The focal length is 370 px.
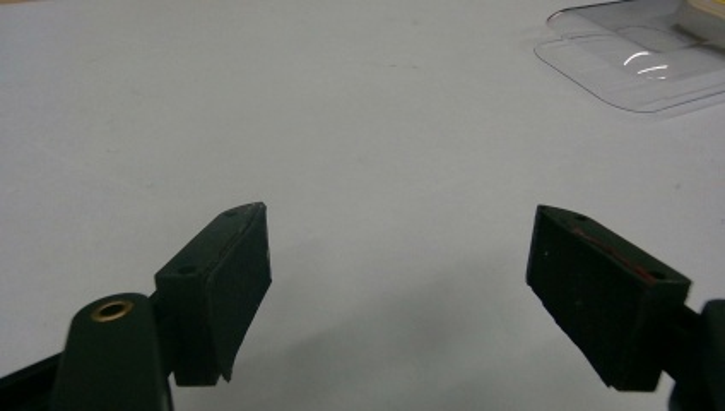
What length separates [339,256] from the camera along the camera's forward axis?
0.607 feet

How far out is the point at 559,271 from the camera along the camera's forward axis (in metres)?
0.086

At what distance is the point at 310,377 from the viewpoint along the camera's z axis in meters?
0.146

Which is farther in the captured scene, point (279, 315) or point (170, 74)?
point (170, 74)

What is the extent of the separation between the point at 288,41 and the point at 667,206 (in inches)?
12.43

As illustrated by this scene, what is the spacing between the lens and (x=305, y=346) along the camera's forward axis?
0.155 meters

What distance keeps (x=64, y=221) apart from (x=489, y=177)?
0.234 meters

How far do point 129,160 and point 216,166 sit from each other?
5.3 cm

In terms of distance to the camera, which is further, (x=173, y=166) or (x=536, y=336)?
(x=173, y=166)

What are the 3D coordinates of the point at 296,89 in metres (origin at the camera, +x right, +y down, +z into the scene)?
(-0.050, -0.089, 0.287)

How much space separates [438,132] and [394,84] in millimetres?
66

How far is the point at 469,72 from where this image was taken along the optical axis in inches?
12.13

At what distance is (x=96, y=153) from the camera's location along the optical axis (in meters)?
0.225

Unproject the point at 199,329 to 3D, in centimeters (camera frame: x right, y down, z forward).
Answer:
(-2.9, 2.3, 6.7)

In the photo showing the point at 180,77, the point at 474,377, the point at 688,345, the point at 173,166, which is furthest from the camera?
the point at 180,77

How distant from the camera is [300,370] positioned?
14.7 centimetres

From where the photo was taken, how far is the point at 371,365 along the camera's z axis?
150mm
